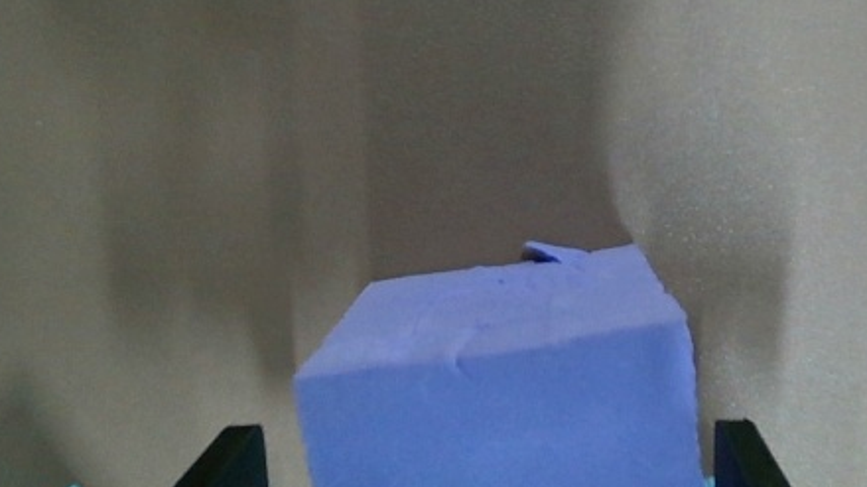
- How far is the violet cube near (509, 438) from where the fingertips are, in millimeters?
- 51 mm.
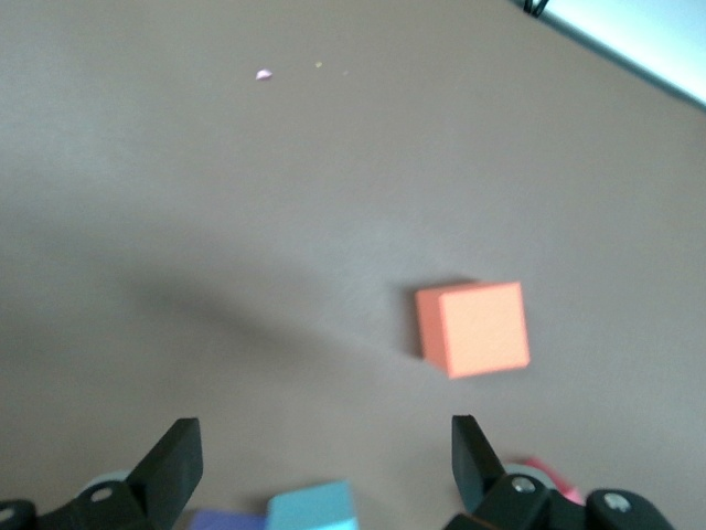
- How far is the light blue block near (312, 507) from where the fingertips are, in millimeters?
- 196 mm.
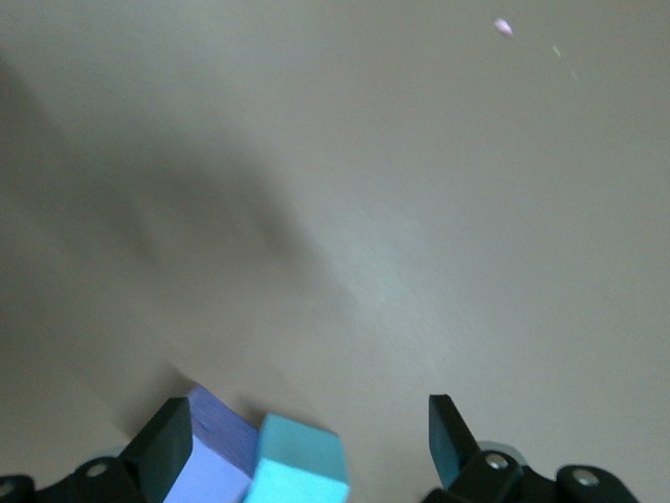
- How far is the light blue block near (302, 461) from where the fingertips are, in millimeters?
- 137 mm.
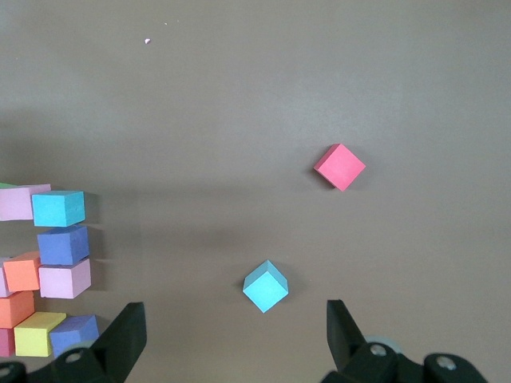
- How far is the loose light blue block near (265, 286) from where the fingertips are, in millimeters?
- 416 mm.
